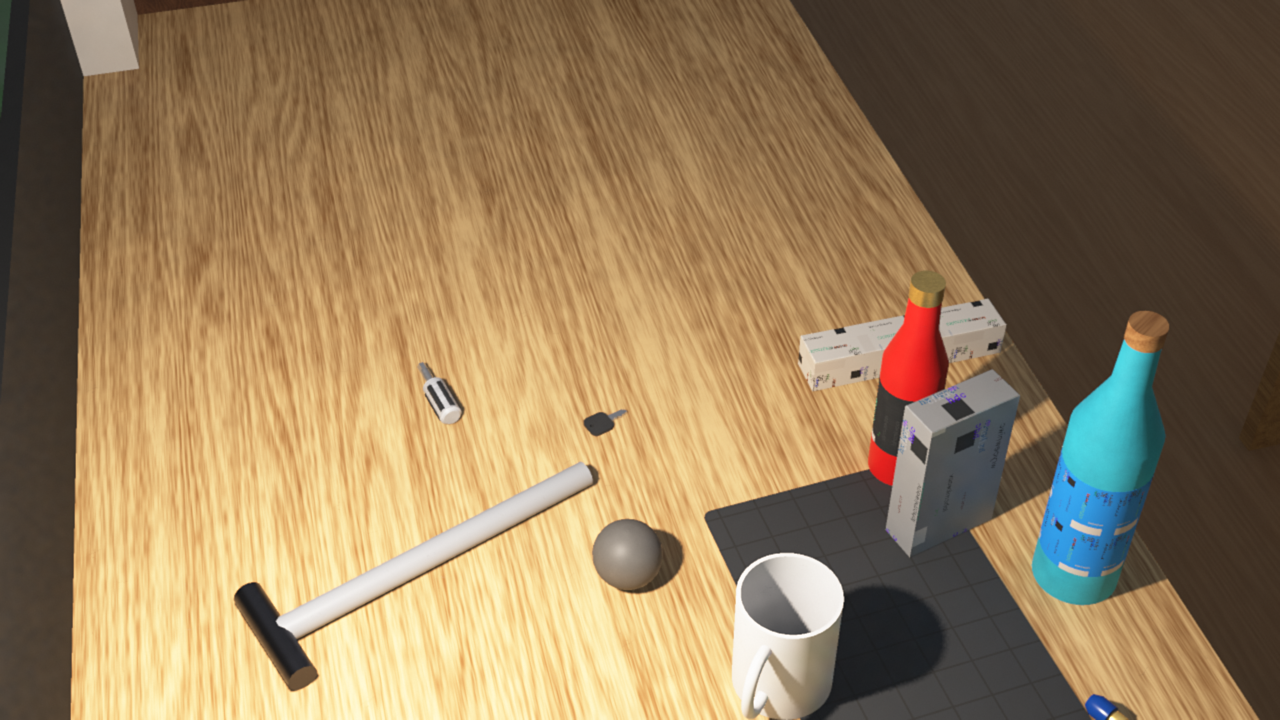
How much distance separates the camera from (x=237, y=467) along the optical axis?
1.459 metres

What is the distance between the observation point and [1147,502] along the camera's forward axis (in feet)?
8.375

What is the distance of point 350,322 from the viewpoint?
1612 millimetres

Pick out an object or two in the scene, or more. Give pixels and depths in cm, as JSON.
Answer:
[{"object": "bottle", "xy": [908, 370], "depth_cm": 133.5}, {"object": "box", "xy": [869, 340], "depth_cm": 152.4}]

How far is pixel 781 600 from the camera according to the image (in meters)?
1.268

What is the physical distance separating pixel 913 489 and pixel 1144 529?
1.346 metres

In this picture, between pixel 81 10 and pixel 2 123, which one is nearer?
pixel 2 123

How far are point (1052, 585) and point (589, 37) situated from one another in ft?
3.417

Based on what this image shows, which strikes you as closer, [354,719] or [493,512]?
[354,719]

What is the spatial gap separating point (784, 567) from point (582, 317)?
0.471 meters

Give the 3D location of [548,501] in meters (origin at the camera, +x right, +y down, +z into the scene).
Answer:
(-0.086, 0.132, 1.402)

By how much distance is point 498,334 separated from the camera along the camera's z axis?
159.6cm

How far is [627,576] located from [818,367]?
329mm

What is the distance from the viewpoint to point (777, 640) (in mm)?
1173

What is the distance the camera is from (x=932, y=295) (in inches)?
50.66

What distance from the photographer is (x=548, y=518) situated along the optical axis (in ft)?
4.620

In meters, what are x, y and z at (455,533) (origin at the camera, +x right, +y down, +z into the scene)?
(-0.168, 0.158, 1.363)
